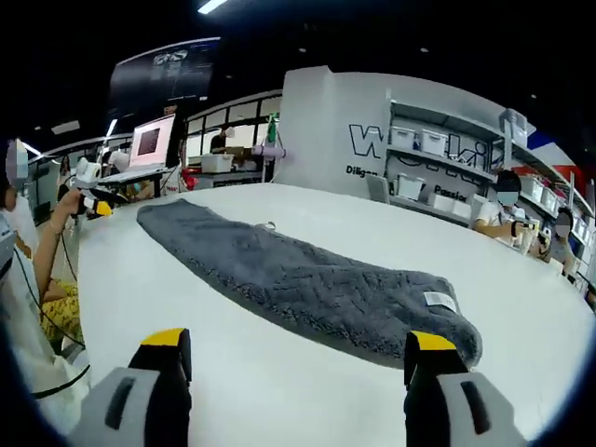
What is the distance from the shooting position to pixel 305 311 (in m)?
0.176

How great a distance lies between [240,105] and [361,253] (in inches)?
186.78

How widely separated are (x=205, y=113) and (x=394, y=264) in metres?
5.933

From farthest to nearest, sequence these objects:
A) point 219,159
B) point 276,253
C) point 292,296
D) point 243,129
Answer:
point 243,129 > point 219,159 > point 276,253 > point 292,296

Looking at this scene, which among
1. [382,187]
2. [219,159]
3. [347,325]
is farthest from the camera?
[219,159]

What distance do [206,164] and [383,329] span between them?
8.793ft

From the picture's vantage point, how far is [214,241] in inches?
11.47

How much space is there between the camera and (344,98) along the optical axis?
2.267m

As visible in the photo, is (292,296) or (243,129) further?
(243,129)

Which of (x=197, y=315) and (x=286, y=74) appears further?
(x=286, y=74)

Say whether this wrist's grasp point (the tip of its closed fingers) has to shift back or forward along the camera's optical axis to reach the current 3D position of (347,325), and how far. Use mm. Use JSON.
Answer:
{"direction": "forward", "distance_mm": 30}

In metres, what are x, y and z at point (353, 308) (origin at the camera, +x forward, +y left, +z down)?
(0.178, -0.053, 0.067)

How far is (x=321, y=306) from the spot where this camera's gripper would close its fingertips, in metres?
0.054

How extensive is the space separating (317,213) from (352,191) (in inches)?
89.20

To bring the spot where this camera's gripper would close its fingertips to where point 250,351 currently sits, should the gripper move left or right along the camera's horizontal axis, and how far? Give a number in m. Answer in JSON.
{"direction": "left", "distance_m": 0.052}

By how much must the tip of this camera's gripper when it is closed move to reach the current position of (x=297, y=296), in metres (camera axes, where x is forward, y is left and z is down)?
(0.062, 0.012, 0.001)

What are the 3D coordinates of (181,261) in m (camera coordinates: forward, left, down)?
(0.261, 0.180, 0.033)

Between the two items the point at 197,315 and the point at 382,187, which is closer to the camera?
the point at 197,315

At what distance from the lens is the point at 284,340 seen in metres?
0.162

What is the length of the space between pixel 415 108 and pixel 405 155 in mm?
721

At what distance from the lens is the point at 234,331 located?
0.536ft

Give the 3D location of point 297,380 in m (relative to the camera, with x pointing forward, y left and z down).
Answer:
(0.123, 0.001, 0.108)

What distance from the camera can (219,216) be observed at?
0.425 m

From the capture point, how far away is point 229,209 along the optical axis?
22.65 inches

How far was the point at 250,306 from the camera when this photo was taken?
0.630ft

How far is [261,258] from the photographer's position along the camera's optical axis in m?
0.257

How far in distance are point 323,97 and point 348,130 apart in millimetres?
649
